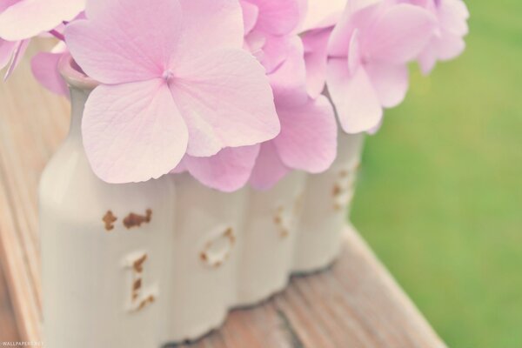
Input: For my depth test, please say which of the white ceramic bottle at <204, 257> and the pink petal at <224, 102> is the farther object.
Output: white ceramic bottle
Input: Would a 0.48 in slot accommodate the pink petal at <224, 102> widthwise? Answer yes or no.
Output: No.
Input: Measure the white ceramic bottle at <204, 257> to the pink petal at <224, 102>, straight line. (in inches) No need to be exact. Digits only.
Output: 4
